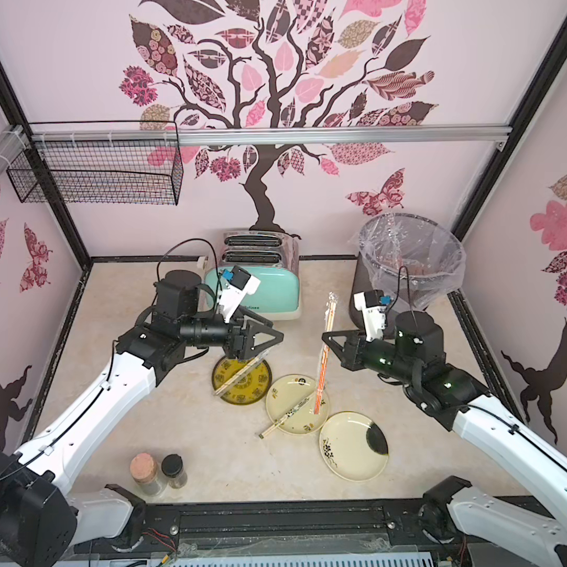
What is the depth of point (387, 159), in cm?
102.6
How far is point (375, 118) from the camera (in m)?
0.942
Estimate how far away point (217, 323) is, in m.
0.636
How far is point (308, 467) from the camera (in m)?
0.828
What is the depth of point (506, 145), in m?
0.954
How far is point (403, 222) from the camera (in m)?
0.975
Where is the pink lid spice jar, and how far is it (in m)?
(144, 467), 0.726 m
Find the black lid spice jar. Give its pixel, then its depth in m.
(172, 464), 0.739 m
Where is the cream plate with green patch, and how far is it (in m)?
(353, 446), 0.859 m
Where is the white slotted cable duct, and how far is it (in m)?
(413, 564), 0.720 m
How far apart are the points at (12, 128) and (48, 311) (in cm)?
46.2
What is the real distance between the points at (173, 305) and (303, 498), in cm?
51.8
